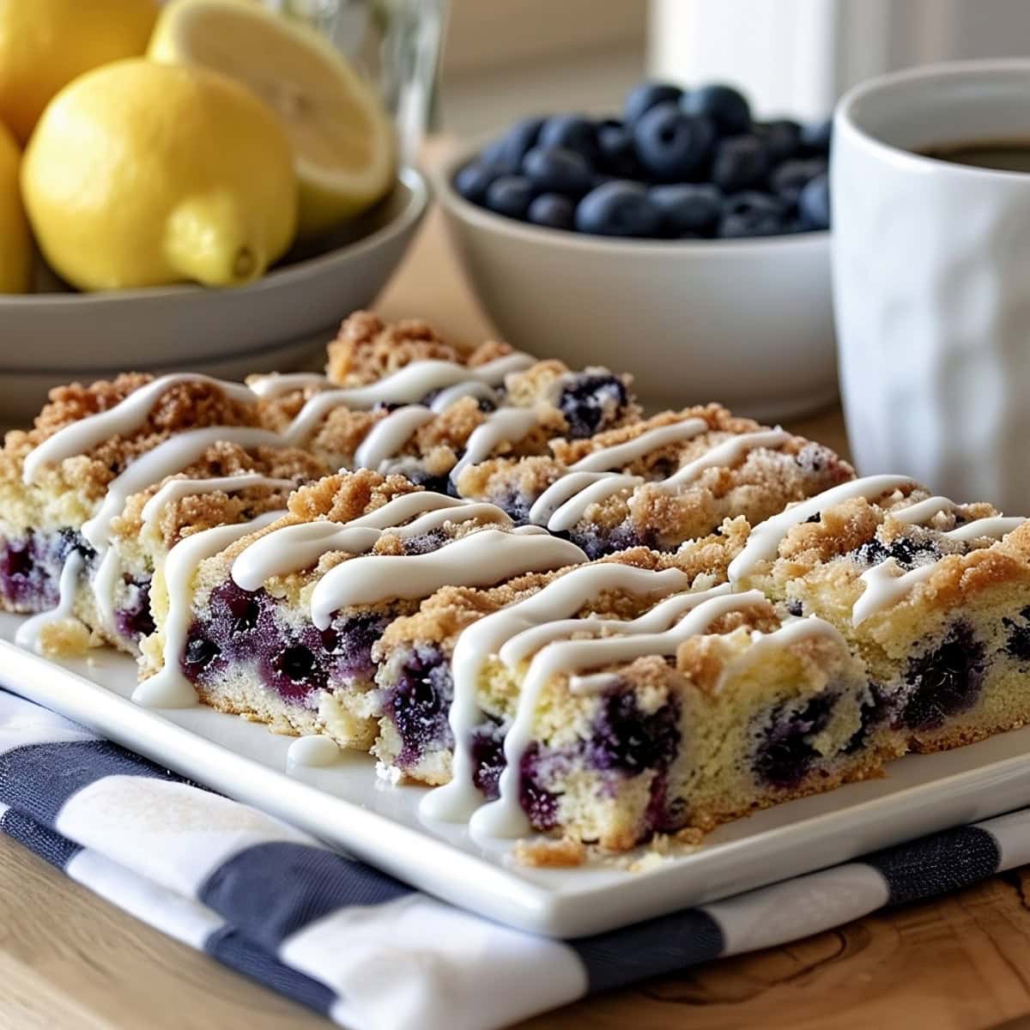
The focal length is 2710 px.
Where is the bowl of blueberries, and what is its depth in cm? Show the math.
Location: (657, 245)
Opposite edges: (438, 168), (830, 304)
Span in the image = sqrt((830 - 438)^2 + (304 - 168)^2) = 415 px
Physical span ≈ 11.8 cm
Depth = focal length * physical span / span in the image = 2710 * 11.8 / 415 = 77.1 cm
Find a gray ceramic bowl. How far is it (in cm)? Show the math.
Location: (659, 305)
Opposite edges: (458, 249), (833, 354)
Span in the image = sqrt((833 - 458)^2 + (354 - 249)^2) = 389 px
Physical span ≈ 10.9 cm
Depth = focal length * physical span / span in the image = 2710 * 10.9 / 389 = 75.9 cm
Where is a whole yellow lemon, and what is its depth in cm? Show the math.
Location: (160, 180)
Opposite edges: (21, 170), (295, 189)
Span in the image = sqrt((295 - 21)^2 + (189 - 170)^2) = 275 px
Physical span ≈ 7.4 cm
Depth = focal length * physical span / span in the image = 2710 * 7.4 / 275 = 72.9 cm
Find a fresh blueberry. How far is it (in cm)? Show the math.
Location: (673, 143)
Opposite edges: (637, 124), (707, 161)
Span in the image = sqrt((707 - 637)^2 + (161 - 124)^2) = 79 px
Physical span ≈ 2.3 cm
Depth = focal length * physical span / span in the image = 2710 * 2.3 / 79 = 78.9 cm
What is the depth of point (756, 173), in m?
0.778
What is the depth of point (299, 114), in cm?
81.0
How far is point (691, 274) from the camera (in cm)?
74.7
